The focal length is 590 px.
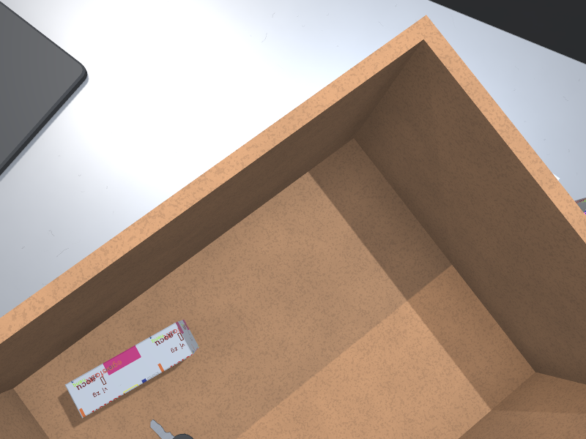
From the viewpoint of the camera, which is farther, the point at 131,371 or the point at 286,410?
the point at 286,410

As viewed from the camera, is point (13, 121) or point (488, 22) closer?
point (13, 121)

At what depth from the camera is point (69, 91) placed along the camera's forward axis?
537 mm

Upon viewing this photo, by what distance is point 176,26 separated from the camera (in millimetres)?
565

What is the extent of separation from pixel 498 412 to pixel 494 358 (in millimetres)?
48

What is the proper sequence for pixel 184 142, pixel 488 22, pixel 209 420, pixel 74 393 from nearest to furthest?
pixel 74 393 → pixel 209 420 → pixel 184 142 → pixel 488 22

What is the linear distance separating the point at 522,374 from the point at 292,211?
26.3cm

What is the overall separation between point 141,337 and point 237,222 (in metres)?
0.13

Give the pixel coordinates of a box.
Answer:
(132, 368)

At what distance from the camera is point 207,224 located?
16.59 inches

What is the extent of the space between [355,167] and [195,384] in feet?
0.81

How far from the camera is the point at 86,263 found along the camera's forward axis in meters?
0.31

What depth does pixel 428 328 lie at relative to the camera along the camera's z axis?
21.44 inches

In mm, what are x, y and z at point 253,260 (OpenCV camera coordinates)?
(-36, 37, 539)

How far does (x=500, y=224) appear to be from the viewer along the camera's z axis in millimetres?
417

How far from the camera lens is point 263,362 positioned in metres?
0.53

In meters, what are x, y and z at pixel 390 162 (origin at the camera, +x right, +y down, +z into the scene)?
(0.086, -0.051, 0.522)

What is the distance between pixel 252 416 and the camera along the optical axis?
1.706 ft
